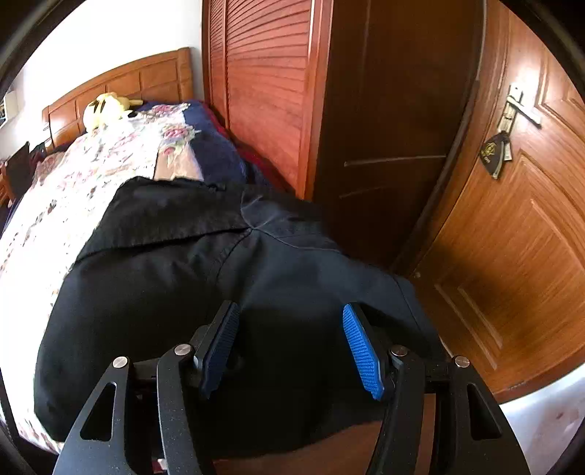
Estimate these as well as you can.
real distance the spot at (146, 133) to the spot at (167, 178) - 770 mm
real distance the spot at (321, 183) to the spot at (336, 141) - 95 mm
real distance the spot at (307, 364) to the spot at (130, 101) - 1912 mm
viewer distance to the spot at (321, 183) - 443 mm
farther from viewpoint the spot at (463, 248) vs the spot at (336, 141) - the spot at (463, 248)
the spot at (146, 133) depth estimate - 994 mm
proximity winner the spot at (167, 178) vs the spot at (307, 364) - the spot at (307, 364)
